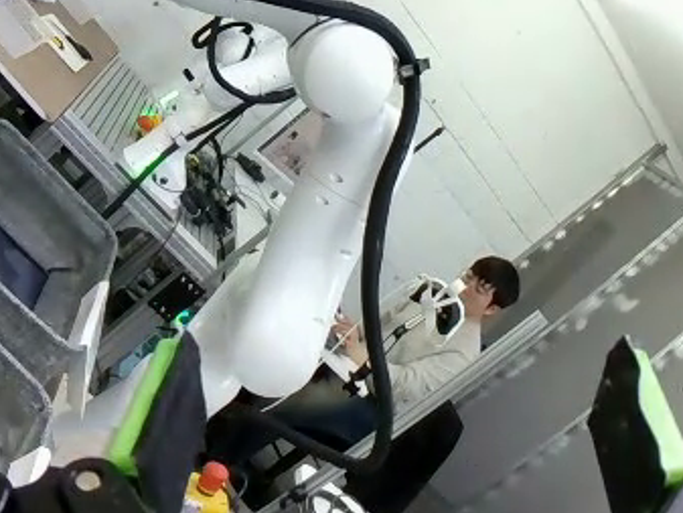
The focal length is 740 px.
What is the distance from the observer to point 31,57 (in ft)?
6.103

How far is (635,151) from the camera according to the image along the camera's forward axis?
4.125m

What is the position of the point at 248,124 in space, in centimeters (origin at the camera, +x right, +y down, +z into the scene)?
(-36.9, -51.6, 285.0)

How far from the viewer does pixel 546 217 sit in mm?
4066

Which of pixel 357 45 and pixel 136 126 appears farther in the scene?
pixel 136 126

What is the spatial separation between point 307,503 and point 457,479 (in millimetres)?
2078

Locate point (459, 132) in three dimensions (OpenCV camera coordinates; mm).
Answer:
(613, -639, 3759)

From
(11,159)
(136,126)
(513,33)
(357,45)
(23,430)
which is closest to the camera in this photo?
(23,430)

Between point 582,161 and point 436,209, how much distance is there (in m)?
0.922

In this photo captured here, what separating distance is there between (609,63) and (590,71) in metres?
0.133

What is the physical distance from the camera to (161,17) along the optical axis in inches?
119.94

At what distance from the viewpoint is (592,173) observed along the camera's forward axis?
4.065 m

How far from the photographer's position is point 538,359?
134.55 inches

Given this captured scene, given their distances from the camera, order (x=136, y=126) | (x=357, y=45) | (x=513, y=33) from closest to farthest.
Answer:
(x=357, y=45), (x=136, y=126), (x=513, y=33)

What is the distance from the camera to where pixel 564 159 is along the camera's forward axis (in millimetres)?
3970

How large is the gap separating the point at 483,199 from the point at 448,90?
2.096ft

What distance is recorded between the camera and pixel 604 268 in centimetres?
364.1

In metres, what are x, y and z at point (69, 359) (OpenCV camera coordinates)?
(-0.264, 0.104, 0.682)

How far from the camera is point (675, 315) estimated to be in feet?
10.442

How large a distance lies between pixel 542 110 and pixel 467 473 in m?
1.955

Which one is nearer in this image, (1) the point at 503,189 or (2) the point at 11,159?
(2) the point at 11,159

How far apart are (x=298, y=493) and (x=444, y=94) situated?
2.811 m
